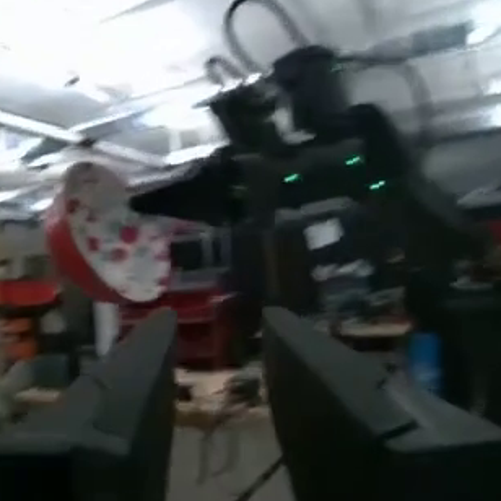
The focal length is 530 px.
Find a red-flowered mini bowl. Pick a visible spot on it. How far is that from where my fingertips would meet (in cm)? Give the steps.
Where the fingertips would meet: pixel (223, 336), depth ≈ 11.0 cm
Red-flowered mini bowl: pixel (108, 246), depth ≈ 44.3 cm
Forward = object depth - fingertip depth = 44.3 - 11.0 = 33.3 cm
Right of the fingertips ≈ -6.6 cm
Down from the fingertips ≈ -1.7 cm
Total distance = √(forward² + right² + down²) = √(33.3² + (-6.6)² + (-1.7)²) = 34.0 cm
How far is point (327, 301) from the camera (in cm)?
494.3
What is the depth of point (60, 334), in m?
2.956
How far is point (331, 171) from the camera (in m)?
0.457
